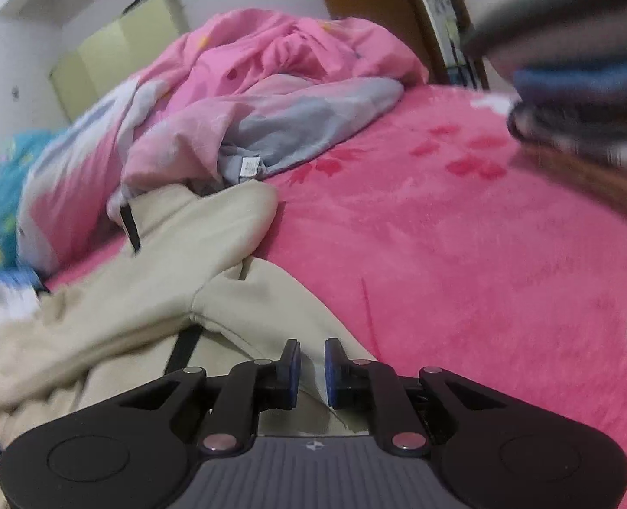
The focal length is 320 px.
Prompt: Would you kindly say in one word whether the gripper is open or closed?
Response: Closed

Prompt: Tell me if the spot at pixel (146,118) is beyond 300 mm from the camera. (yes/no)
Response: Yes

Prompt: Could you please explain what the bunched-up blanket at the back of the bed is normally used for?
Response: It is normally used to keep someone warm while they rest or sleep.

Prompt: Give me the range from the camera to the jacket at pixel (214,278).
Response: 184 mm

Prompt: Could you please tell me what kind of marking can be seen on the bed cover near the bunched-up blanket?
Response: Darker red, petal-like shapes

